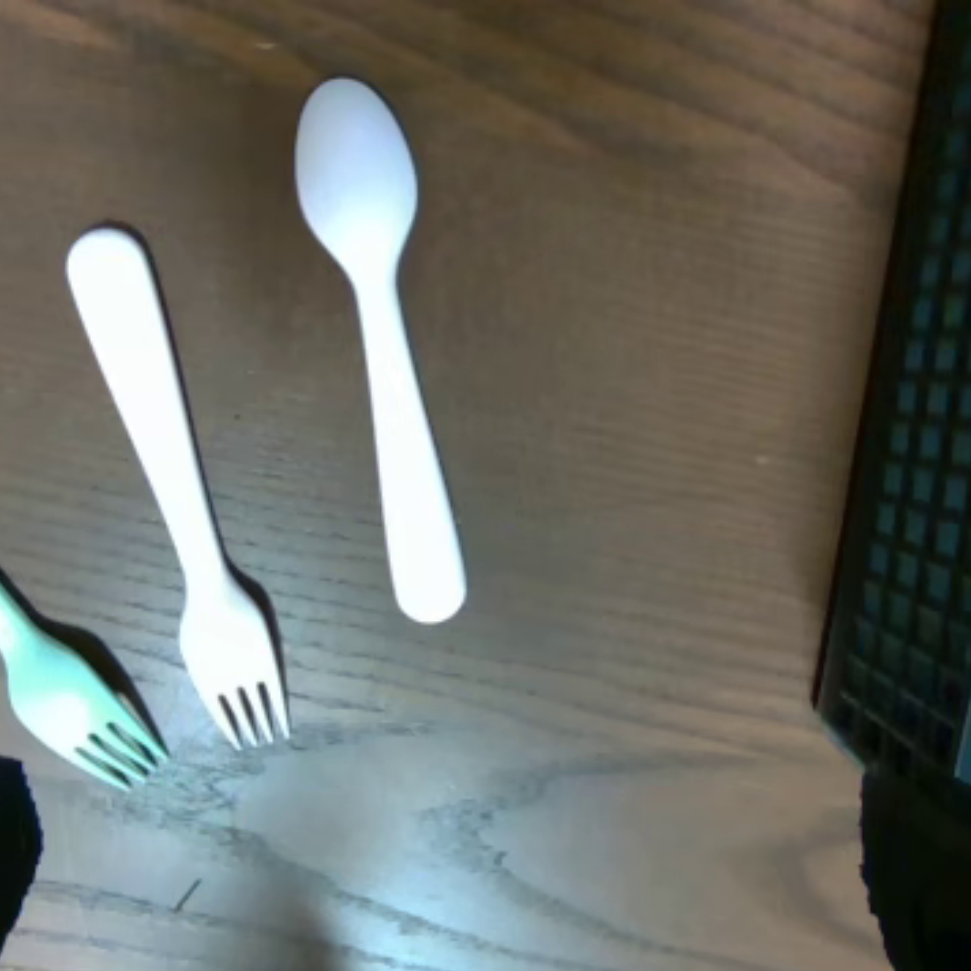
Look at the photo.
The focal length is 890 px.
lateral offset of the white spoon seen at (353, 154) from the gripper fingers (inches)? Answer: left: 0.9in
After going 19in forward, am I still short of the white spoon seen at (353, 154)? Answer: no
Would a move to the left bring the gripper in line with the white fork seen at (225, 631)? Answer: yes
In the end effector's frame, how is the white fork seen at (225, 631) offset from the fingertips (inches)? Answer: left: 2.5in, down: 3.3in, forward: 6.0in
